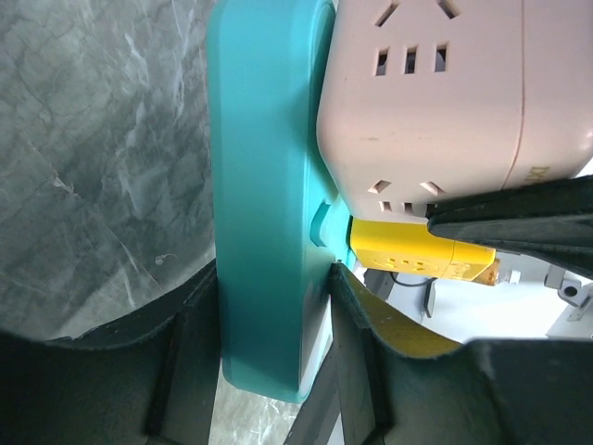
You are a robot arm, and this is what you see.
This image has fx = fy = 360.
point (159, 235) camera range: 16.5cm
depth at point (557, 116): 6.8cm
point (143, 316) distance from point (159, 235): 8.3cm
point (553, 276) depth from viewpoint: 82.7cm
spatial distance point (528, 263) to point (272, 414): 76.9cm
